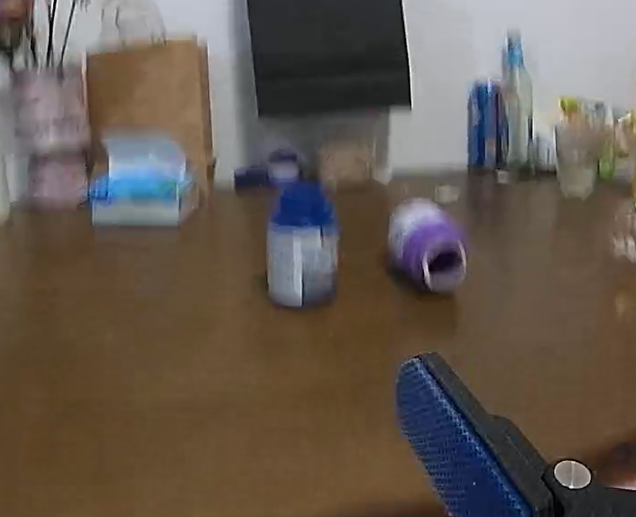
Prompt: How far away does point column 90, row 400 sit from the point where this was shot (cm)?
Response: Its depth is about 33.1 centimetres.

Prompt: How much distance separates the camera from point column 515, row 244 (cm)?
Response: It's 61.8 centimetres away.

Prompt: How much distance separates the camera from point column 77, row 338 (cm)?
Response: The camera is 41.1 centimetres from point column 77, row 338.

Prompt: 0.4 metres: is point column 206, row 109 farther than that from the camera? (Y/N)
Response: Y

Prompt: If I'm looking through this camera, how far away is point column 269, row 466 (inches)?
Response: Its depth is about 11.2 inches.

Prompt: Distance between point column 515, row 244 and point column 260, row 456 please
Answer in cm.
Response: I'd say 43.2 centimetres.

